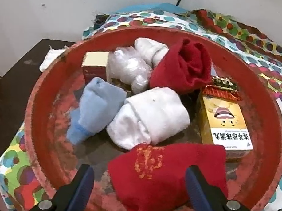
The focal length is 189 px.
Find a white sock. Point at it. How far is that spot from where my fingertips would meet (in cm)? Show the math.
Where the fingertips would meet: pixel (138, 166), depth ≈ 13.1 cm
White sock: pixel (149, 118), depth ≈ 18.1 cm
Ahead = object depth - fingertip depth = 18.1 - 13.1 = 5.0 cm
Right of the fingertips ≈ 1.0 cm
Down from the fingertips ≈ -3.3 cm
Straight-line distance = √(ahead² + right² + down²) = √(5.0² + 1.0² + (-3.3)²) = 6.1 cm
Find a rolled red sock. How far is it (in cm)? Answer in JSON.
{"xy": [183, 67], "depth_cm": 18.3}
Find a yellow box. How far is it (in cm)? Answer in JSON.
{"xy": [223, 126], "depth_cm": 19.5}
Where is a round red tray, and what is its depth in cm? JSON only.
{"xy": [273, 120], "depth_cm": 20.7}
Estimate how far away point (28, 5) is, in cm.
52.0
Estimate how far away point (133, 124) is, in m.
0.186
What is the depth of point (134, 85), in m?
0.242
